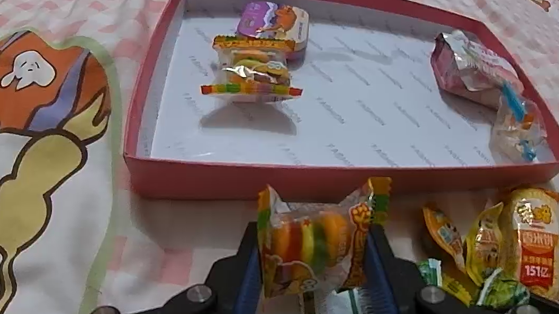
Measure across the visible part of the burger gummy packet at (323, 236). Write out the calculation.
Actual size ≈ 3.8 cm
Edges: (258, 242), (367, 233)
Size in pixels = √((367 − 258)² + (242 − 233)²) = 109 px
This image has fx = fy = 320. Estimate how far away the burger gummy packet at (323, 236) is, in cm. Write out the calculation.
Depth = focal length × actual size / size in pixels = 320 × 3.8 / 109 = 11.2 cm
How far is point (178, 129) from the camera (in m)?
0.161
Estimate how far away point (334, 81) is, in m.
0.211
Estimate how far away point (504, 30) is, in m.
0.375
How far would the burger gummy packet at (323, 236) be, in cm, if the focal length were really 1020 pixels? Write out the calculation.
Depth = focal length × actual size / size in pixels = 1020 × 3.8 / 109 = 35.6 cm
